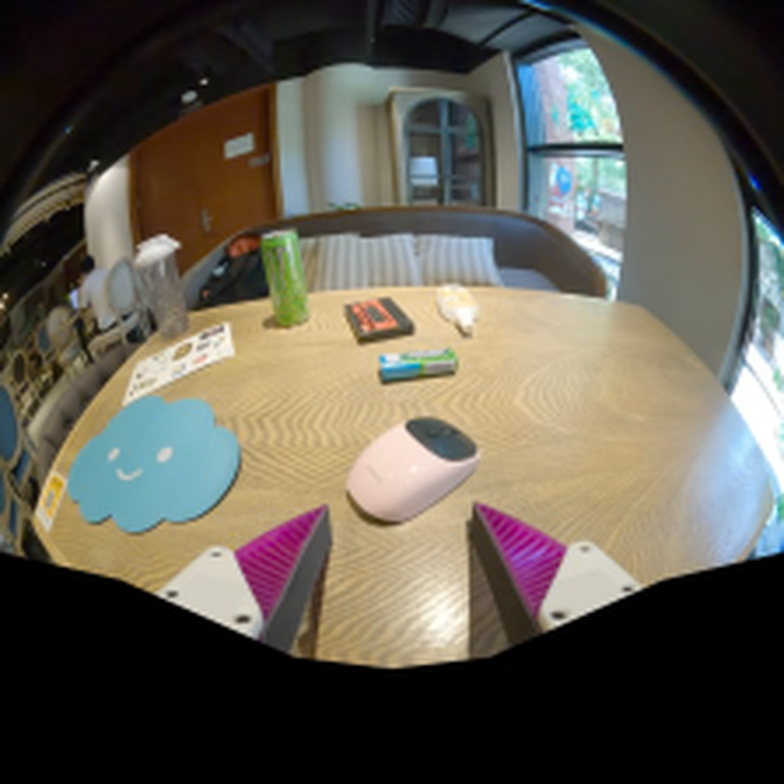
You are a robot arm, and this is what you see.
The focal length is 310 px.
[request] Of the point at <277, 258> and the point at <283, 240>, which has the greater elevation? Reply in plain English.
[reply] It's the point at <283, 240>.
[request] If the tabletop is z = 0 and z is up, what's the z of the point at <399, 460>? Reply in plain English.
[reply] Its height is 1 in.
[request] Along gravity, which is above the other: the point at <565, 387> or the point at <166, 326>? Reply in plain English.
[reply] It's the point at <166, 326>.
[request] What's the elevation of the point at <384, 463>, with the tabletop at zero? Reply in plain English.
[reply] It's 1 in up.
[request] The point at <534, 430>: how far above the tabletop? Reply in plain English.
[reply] It's 0 in up.
